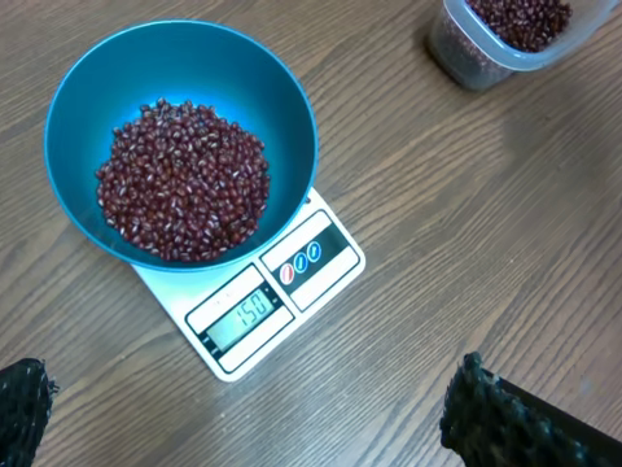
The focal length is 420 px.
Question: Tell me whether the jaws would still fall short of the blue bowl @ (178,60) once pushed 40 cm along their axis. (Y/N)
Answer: N

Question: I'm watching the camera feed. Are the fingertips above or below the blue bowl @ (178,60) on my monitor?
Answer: The fingertips appear below the blue bowl @ (178,60) in the photo.

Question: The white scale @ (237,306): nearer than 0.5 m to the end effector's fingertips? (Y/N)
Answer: Y

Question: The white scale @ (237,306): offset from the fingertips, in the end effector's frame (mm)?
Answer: Go 13 mm to the left, 119 mm down and 195 mm forward.

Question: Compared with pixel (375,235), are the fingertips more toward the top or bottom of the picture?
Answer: The fingertips are nearer the bottom of the picture than pixel (375,235).

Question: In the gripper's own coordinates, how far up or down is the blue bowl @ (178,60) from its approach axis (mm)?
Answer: The up/down offset of the blue bowl @ (178,60) from the tool axis, in the tool frame, is 52 mm up.

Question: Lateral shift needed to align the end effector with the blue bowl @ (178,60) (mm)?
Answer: Something like 56 mm to the left.

